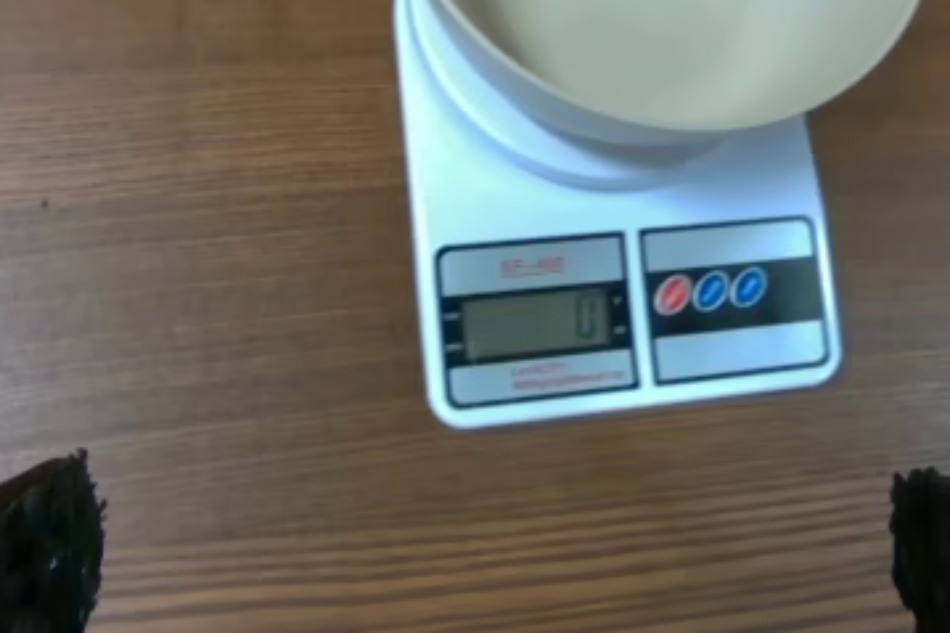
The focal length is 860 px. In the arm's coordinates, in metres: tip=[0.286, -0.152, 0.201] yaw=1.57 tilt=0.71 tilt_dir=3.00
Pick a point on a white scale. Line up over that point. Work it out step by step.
White scale: pixel (625, 268)
Going straight down, the gripper lands at: (441, 449)
Error right in the image ~ 0.062 m
Error up in the image ~ 0.063 m
Image right, in the arm's axes = (cos(yaw), sin(yaw)) = (cos(1.57), sin(1.57)) = (0.001, 1.000)
Image up, in the arm's axes = (-sin(yaw), cos(yaw)) = (-1.000, 0.001)
Move = error right * image right + error up * image up = 0.062 * (0.001, 1.000) + 0.063 * (-1.000, 0.001) = (-0.063, 0.062) m
Goal = tip + move = (0.286, -0.152) + (-0.063, 0.062) = (0.223, -0.090) m
Length of the move = sqrt((-0.063)**2 + 0.062**2) = 0.088 m
Lined up to begin with (within 0.02 m)? 0.088 >= 0.02, so no
